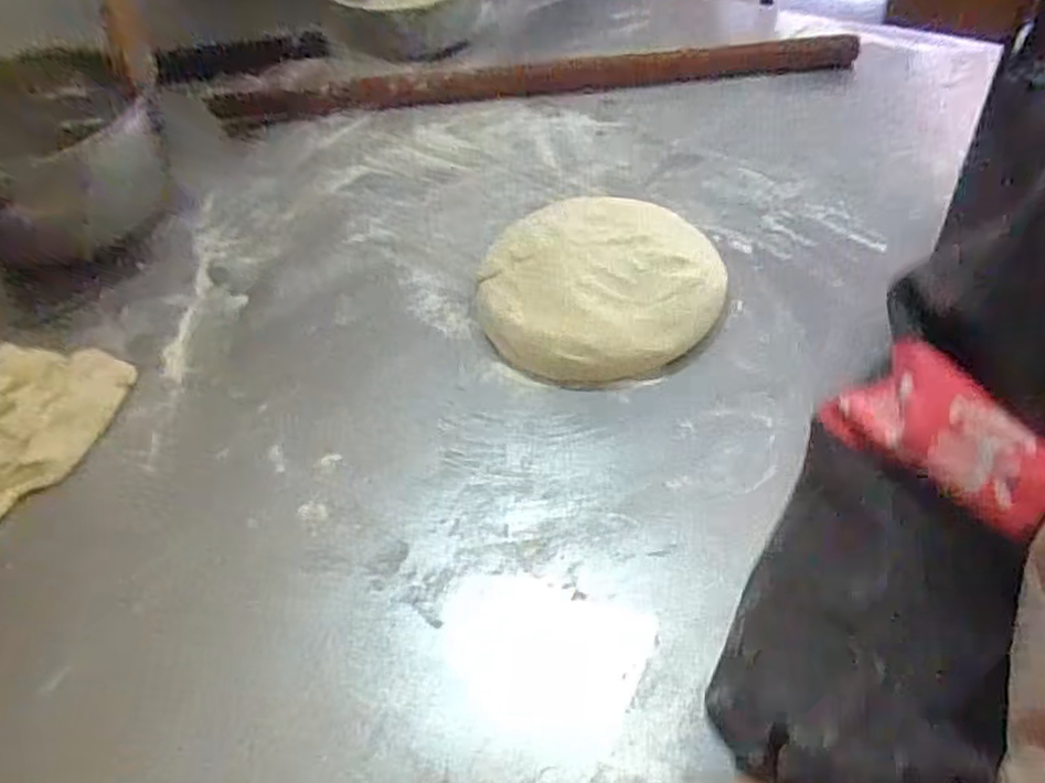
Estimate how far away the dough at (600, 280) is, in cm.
63.1
